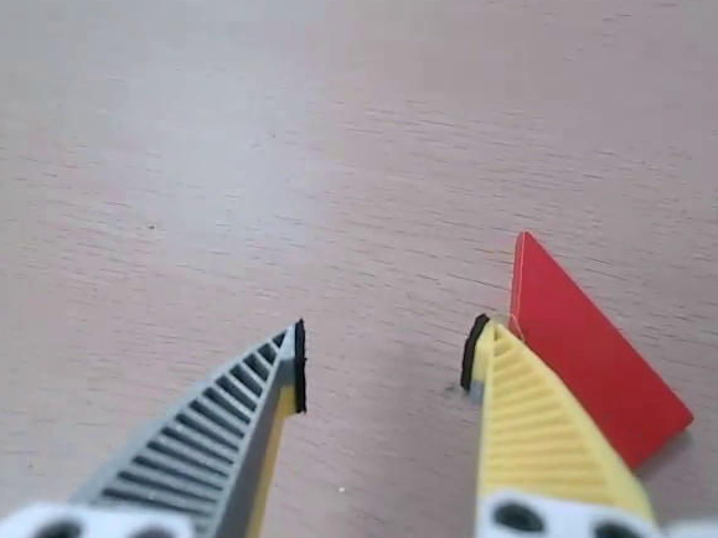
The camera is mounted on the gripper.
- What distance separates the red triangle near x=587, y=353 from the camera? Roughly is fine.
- 7 in
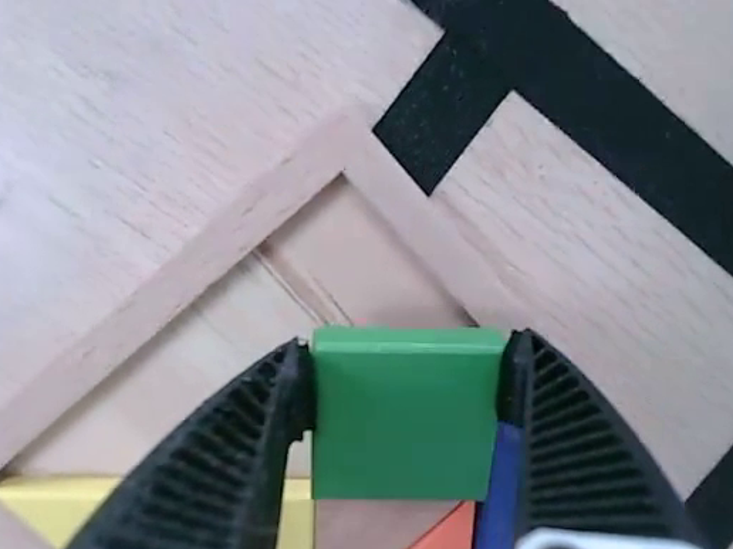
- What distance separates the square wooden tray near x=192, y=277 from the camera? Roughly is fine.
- 6 in
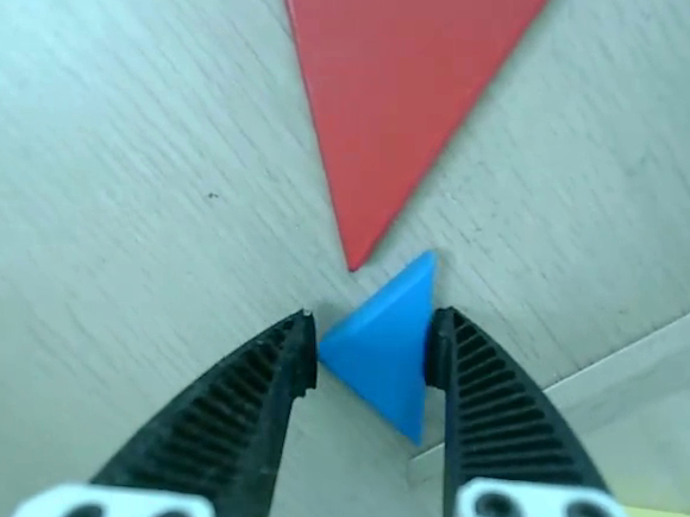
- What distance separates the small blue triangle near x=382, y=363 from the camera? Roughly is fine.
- 5 in
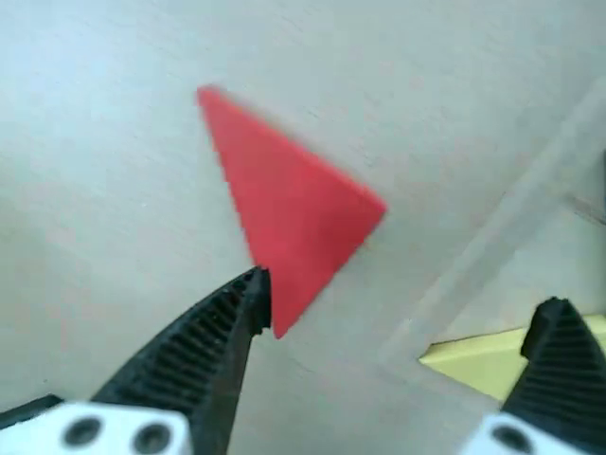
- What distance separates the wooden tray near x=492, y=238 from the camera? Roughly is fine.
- 6 in
